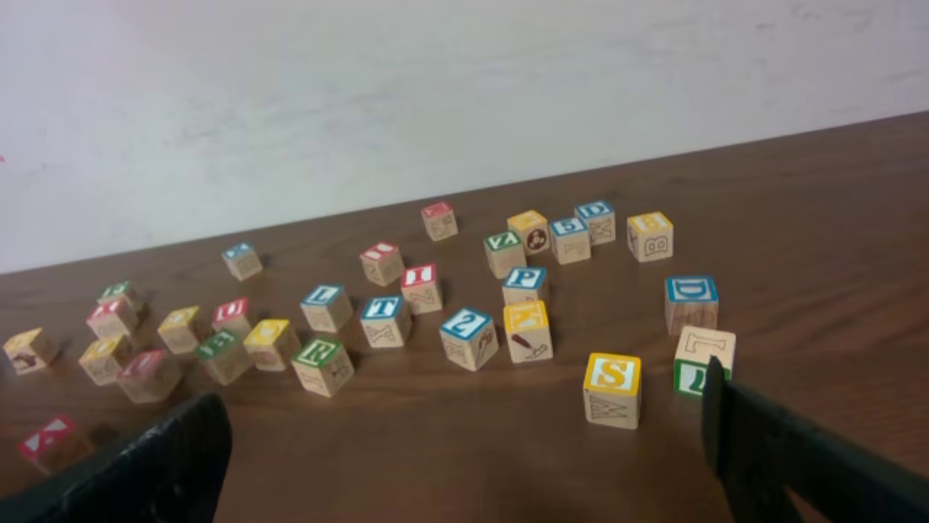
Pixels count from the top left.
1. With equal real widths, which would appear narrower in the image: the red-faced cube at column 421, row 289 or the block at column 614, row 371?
The red-faced cube
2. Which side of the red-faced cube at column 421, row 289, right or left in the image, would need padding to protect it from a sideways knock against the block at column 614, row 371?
Right
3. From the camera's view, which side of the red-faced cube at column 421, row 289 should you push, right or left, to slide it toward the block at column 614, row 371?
Left
